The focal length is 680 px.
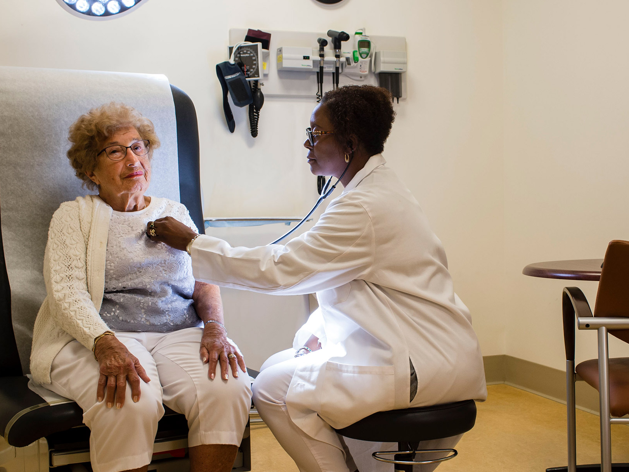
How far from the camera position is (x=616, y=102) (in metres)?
2.79

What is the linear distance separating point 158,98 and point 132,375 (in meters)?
0.97

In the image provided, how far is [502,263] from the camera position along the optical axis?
3498 millimetres

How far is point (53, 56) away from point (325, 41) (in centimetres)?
116

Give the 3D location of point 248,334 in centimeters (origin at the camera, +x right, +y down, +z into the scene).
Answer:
(-28, 43, 302)

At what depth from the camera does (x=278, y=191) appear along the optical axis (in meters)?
3.19

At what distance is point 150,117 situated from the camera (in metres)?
2.16

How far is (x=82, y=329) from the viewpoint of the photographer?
1686 millimetres

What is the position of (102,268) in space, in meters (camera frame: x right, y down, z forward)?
(-0.55, 0.09, 1.83)

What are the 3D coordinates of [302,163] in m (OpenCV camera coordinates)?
(-0.05, -0.34, 3.22)

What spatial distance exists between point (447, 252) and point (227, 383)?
200cm

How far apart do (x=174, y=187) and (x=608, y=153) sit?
6.00ft

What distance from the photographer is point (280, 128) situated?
3.20 metres

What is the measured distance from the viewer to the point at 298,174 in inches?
127

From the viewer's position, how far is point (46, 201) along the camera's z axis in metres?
2.02

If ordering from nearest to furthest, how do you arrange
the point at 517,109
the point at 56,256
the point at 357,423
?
the point at 357,423 → the point at 56,256 → the point at 517,109

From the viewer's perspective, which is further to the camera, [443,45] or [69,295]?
[443,45]

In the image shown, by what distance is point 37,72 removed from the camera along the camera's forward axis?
2.11 m

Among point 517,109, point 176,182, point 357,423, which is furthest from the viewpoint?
point 517,109

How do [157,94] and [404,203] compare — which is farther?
[157,94]

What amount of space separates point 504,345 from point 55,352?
2.39 metres

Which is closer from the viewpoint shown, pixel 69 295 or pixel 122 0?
pixel 69 295

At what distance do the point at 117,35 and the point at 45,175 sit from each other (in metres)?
1.19
